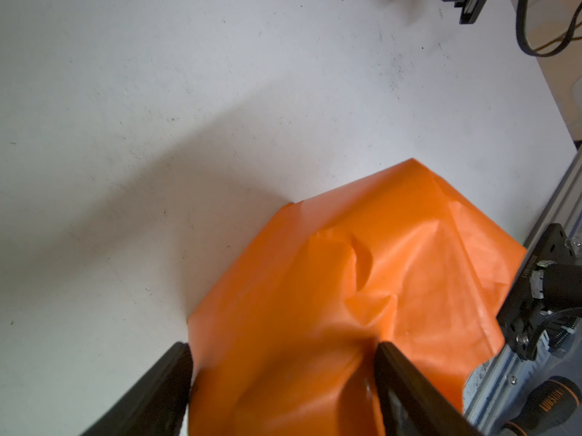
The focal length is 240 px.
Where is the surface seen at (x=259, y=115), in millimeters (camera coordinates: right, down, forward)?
(-29, -86, 217)

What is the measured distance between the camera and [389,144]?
0.27 meters

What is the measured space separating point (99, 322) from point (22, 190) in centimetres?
9.4

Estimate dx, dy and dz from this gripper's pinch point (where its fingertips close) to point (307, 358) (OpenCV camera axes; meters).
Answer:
(0.008, -0.007, -0.014)

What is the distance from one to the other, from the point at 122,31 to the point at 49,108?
0.07 meters

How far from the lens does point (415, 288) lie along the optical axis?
0.09 meters

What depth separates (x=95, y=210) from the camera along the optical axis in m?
0.17

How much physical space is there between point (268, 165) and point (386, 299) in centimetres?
15.7

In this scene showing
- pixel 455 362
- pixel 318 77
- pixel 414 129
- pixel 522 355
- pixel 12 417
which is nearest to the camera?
pixel 455 362

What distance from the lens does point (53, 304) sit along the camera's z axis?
0.508ft

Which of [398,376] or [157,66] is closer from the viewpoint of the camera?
[398,376]

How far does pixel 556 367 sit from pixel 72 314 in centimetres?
57.5

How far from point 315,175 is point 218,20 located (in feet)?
0.50

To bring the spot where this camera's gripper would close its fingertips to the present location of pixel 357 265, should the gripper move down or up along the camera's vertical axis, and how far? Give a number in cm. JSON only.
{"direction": "up", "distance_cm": 3.4}

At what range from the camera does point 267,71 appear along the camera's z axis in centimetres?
22.3

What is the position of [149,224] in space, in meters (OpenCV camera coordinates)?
(-0.106, 0.004, 0.179)

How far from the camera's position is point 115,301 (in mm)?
168

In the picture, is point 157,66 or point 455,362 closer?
point 455,362

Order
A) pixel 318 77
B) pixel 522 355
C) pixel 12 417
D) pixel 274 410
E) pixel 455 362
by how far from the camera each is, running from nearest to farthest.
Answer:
pixel 274 410
pixel 455 362
pixel 12 417
pixel 318 77
pixel 522 355

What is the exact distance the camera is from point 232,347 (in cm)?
9.2

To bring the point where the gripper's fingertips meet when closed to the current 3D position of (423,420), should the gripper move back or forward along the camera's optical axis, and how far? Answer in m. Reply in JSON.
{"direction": "back", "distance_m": 0.031}

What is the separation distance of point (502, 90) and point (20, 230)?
1.829 ft

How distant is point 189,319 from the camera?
180 millimetres

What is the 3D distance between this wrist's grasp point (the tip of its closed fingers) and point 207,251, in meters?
0.12

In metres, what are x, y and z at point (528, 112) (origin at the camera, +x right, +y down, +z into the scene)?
(0.367, -0.153, 0.387)

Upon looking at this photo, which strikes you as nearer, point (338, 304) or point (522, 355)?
point (338, 304)

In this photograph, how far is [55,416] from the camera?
0.15 metres
